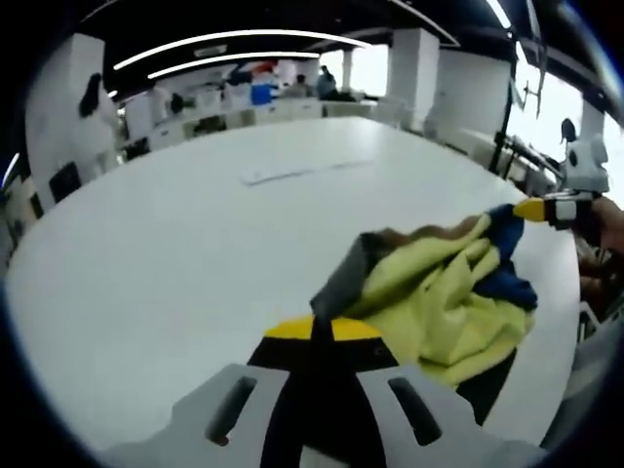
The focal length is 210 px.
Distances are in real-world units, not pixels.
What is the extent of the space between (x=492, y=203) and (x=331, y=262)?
1.328 ft

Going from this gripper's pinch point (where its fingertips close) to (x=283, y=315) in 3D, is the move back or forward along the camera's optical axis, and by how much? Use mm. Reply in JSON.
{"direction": "forward", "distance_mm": 38}

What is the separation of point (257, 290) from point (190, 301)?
0.070 m

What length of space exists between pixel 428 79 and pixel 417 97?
0.569m

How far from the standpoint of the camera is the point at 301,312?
16.5 centimetres

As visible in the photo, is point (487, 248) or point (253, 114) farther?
point (253, 114)

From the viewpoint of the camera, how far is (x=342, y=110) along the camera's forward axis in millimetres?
2573

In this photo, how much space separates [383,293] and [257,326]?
0.107 meters

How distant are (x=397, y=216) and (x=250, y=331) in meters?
0.235

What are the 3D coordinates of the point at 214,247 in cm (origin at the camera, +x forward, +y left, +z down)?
(22.3, 12.4, 2.2)

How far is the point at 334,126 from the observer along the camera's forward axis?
78.6 centimetres

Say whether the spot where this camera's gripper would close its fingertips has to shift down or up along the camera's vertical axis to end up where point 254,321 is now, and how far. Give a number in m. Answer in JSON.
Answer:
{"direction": "down", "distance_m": 0.027}

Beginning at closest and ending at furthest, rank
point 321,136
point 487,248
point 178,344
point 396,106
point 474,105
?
point 178,344, point 487,248, point 321,136, point 396,106, point 474,105

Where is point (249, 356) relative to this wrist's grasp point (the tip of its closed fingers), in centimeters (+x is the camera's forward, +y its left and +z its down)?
(0.6, 5.1, 4.7)

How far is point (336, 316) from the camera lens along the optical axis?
0.111m

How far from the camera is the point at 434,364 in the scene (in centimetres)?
11.6

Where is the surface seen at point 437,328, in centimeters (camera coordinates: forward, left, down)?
(12.1, -8.6, 7.3)

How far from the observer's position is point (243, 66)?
4382mm

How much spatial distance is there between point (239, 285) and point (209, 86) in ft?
21.683

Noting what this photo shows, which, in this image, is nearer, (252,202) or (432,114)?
(252,202)

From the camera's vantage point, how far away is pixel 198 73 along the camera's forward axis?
3.963m

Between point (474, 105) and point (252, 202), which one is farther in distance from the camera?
point (474, 105)

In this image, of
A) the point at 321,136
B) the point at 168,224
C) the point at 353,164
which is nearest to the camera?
the point at 168,224

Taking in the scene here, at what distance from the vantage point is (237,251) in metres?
0.220

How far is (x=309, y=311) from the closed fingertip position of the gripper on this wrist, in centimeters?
4.6

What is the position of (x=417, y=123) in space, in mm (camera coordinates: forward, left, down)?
(3344, -1922, -2055)

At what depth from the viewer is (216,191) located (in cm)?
32.8
